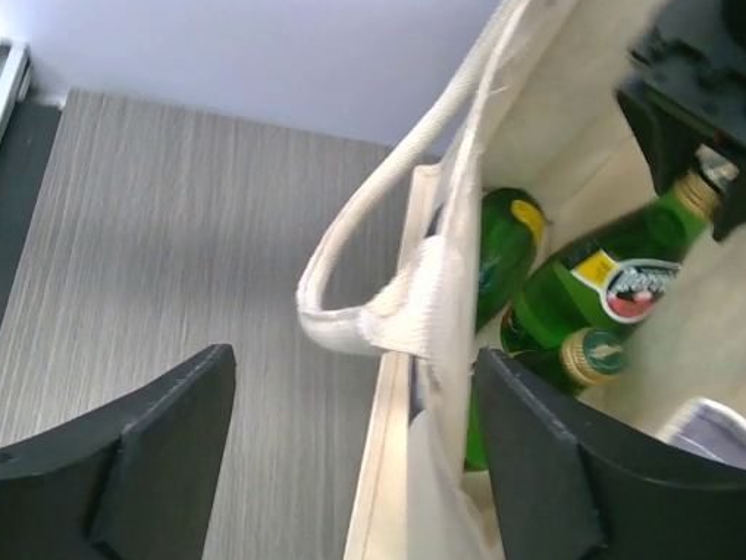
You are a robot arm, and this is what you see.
the green bottle at pixel (604, 281) horizontal side vs hand ... right
the canvas bag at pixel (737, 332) left-right offset from the fingertips ... 19.7 cm to the right
fingertips to the canvas bag along approach axis ... 9.2 cm
